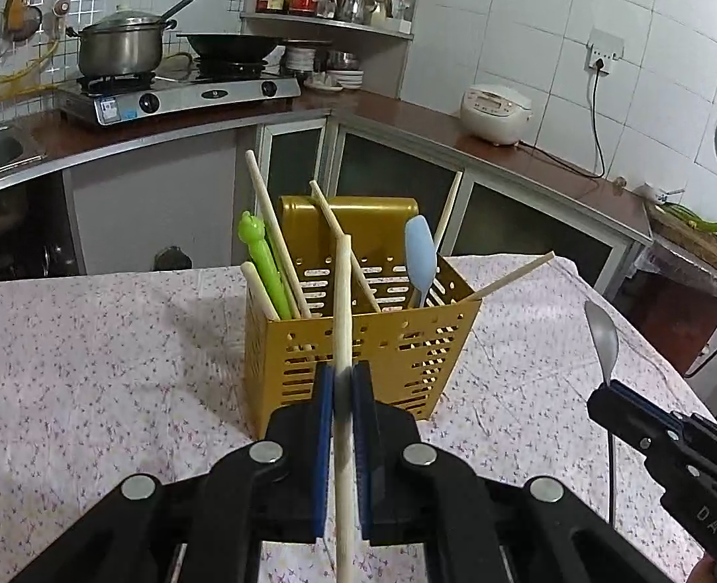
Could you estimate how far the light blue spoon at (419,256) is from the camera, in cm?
27.6
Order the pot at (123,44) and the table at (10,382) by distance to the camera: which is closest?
table
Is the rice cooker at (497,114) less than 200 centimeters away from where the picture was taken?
Yes.
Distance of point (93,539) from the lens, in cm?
5.1
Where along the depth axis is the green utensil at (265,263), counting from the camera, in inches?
10.4
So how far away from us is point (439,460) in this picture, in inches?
3.1
